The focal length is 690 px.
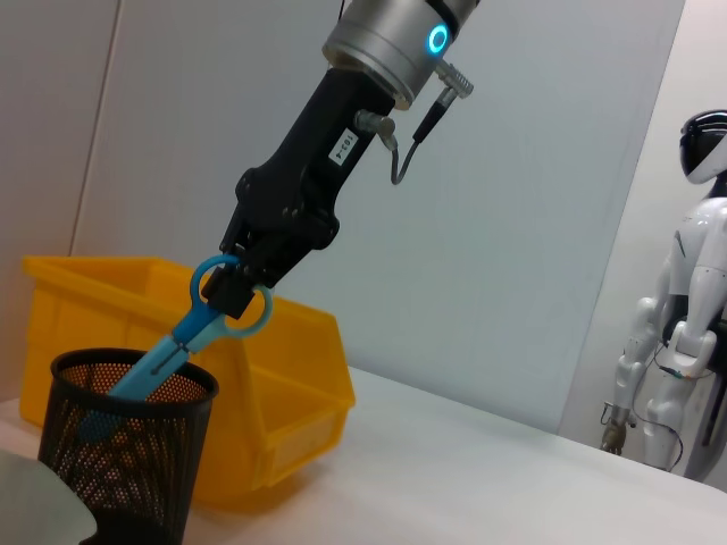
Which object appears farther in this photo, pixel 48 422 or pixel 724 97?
pixel 724 97

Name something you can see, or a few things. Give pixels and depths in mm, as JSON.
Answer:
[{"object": "scissors", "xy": [182, 341], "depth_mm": 375}, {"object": "holder", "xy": [125, 454], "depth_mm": 326}]

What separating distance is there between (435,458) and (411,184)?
1.199 ft

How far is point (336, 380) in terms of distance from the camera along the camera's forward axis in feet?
1.782

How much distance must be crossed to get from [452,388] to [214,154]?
40.8 centimetres

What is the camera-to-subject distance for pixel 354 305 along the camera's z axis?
90.3cm

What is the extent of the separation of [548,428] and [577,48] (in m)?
0.447

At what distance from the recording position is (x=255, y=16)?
0.709m

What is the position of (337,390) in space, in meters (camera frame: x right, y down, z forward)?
(-0.014, 0.091, 0.543)

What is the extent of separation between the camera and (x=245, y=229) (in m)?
0.378

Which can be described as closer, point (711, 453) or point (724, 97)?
point (711, 453)

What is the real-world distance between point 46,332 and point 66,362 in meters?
0.145

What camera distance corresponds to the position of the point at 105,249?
1.951 feet

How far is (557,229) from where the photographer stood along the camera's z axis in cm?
82.0

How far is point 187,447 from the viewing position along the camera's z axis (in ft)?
1.130

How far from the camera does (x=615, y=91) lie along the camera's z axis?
31.22 inches

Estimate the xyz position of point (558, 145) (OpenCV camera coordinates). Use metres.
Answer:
(0.237, -0.152, 0.814)

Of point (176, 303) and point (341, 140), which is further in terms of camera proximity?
point (176, 303)
